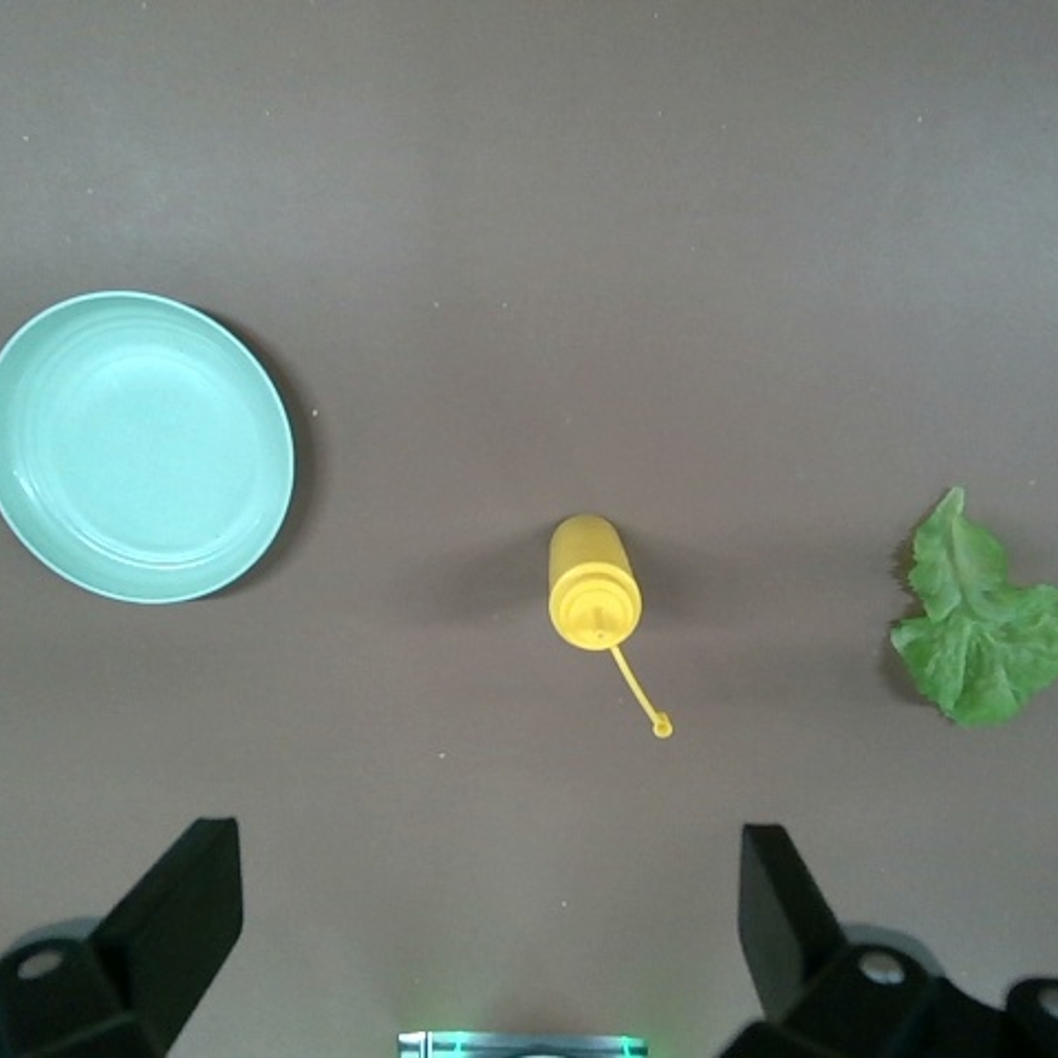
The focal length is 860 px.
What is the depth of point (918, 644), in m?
0.579
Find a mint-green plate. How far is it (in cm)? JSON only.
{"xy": [135, 428], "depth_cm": 55.2}
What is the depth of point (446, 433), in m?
0.559
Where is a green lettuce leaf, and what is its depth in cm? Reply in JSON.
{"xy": [992, 640], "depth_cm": 57.9}
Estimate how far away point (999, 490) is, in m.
0.570
